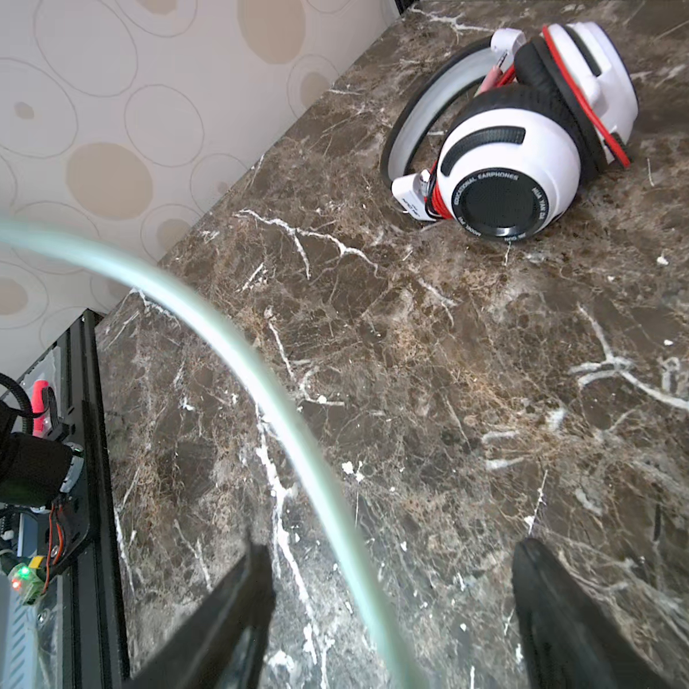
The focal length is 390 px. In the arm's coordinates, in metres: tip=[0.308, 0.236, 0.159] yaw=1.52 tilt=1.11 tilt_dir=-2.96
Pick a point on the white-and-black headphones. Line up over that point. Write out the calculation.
White-and-black headphones: pixel (513, 155)
Going straight down, the gripper lands at: (507, 589)
Offset right in the picture ~ 0.054 m
Offset up in the picture ~ 0.209 m
Picture right, in the arm's axes = (cos(yaw), sin(yaw)) = (cos(1.52), sin(1.52)) = (0.051, 0.999)
Picture up, in the arm's axes = (-sin(yaw), cos(yaw)) = (-0.999, 0.051)
Move = offset right * picture right + offset up * picture up = 0.054 * (0.051, 0.999) + 0.209 * (-0.999, 0.051) = (-0.206, 0.065) m
Target = tip + move = (0.308, 0.236) + (-0.206, 0.065) = (0.102, 0.301) m
Distance to move = sqrt((-0.206)**2 + 0.065**2) = 0.216 m
Lined up before the move (within 0.02 m)? 0.216 >= 0.02, so no
